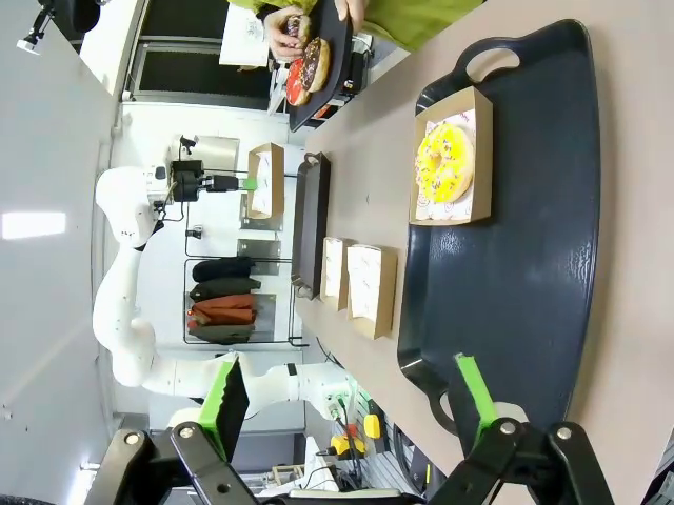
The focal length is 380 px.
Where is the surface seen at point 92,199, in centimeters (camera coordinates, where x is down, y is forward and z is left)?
(-62.1, 324.1, 246.3)

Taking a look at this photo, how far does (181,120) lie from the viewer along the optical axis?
3.853m

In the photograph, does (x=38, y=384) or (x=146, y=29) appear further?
(x=146, y=29)

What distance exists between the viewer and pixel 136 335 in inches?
36.62

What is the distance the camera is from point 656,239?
202 mm

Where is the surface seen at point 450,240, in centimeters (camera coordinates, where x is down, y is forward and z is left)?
(-2.5, 44.9, -13.5)

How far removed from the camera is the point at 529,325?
1.047 feet

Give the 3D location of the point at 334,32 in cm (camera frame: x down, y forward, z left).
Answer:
(-36.6, 53.4, 0.6)

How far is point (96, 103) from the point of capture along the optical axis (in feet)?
9.719

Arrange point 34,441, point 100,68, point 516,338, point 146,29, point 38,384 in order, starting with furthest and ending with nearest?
point 146,29 > point 100,68 > point 38,384 > point 34,441 > point 516,338

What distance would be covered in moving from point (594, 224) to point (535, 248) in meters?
0.072

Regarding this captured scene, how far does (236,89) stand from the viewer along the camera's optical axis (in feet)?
13.159

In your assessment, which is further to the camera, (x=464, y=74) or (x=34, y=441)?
(x=34, y=441)

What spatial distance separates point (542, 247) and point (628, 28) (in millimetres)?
211

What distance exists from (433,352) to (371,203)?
0.322 metres

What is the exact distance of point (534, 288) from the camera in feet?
1.037

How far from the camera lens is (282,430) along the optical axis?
4.391 metres

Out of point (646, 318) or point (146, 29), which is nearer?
point (646, 318)

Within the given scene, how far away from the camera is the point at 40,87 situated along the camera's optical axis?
1.869m

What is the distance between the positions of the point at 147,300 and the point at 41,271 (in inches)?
65.41

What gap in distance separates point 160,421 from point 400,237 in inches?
176.10

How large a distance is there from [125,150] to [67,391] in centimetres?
260.4

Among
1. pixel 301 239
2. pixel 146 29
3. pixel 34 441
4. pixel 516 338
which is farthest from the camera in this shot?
pixel 146 29
